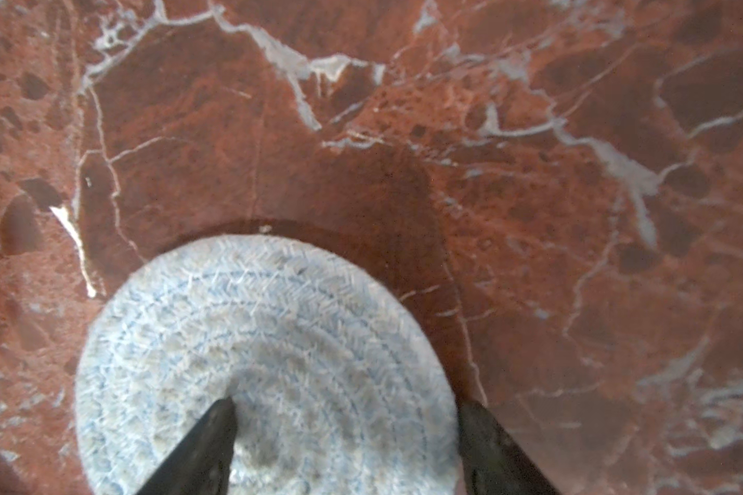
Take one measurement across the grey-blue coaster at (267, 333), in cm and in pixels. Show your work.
Physical size ≈ 10.4 cm
Edges: (75, 380), (446, 380)
Size in pixels = 446 - 75 = 371 px
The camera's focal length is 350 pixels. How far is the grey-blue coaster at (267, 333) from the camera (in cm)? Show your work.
Depth = focal length × physical size / size in pixels = 350 × 10.4 / 371 = 9.8 cm
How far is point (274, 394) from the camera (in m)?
0.094
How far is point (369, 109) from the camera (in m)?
0.090
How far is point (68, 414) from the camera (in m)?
0.110
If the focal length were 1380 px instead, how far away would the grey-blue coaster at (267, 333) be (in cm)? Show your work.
Depth = focal length × physical size / size in pixels = 1380 × 10.4 / 371 = 38.7 cm
